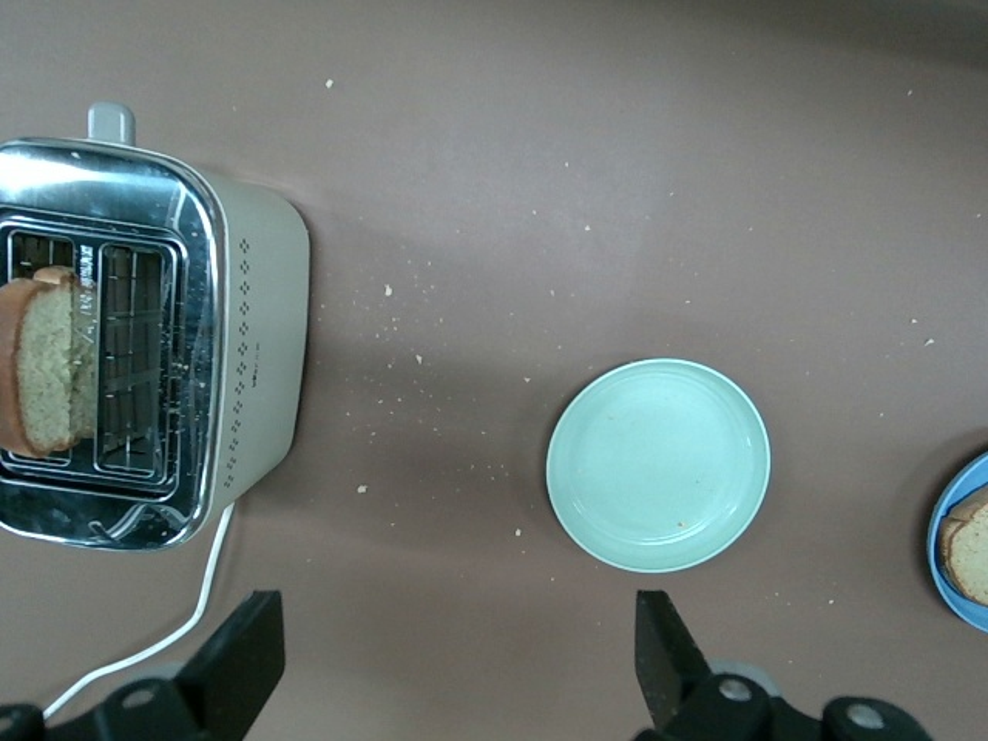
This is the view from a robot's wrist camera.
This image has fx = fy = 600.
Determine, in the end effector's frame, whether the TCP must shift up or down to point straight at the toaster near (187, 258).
It's up in the gripper's frame.
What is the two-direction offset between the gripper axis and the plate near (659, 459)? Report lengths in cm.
It's 15.7 cm right and 4.6 cm down.
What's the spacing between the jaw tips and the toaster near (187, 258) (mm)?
278 mm, roughly.
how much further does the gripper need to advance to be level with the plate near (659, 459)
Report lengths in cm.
Estimated 38.0 cm.
